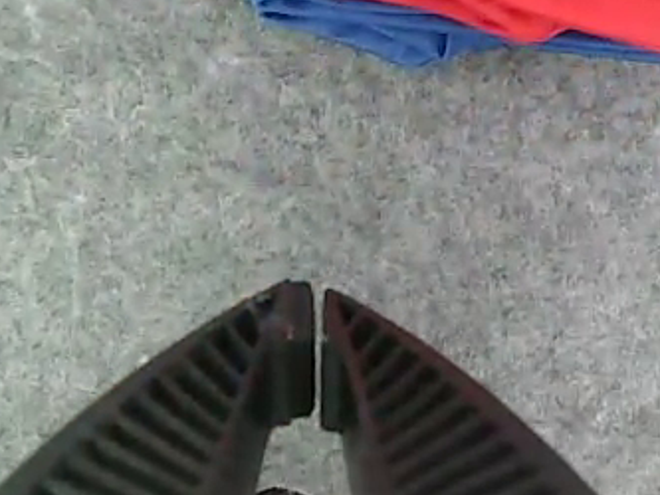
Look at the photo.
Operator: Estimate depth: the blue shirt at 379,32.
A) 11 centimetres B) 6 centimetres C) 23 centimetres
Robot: C) 23 centimetres
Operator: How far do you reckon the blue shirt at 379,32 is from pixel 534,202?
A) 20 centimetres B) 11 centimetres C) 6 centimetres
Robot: C) 6 centimetres
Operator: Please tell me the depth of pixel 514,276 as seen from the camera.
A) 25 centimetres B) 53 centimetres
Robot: A) 25 centimetres
